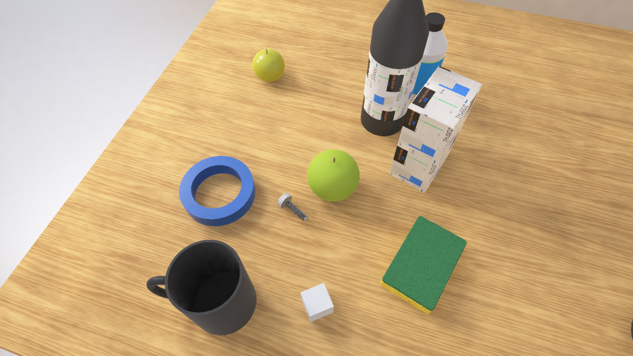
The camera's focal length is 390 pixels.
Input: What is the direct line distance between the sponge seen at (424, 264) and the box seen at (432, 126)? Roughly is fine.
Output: 18 centimetres
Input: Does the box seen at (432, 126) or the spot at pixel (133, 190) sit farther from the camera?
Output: the spot at pixel (133, 190)
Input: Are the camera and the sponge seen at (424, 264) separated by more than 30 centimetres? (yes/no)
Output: yes
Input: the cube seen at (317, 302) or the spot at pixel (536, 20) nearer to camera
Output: the cube seen at (317, 302)
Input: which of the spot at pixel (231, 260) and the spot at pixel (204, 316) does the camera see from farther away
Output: the spot at pixel (231, 260)
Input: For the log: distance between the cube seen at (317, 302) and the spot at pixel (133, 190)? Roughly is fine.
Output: 34 centimetres
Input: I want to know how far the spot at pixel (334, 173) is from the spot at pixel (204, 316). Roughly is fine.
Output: 25 centimetres
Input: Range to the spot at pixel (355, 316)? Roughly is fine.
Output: 51 centimetres
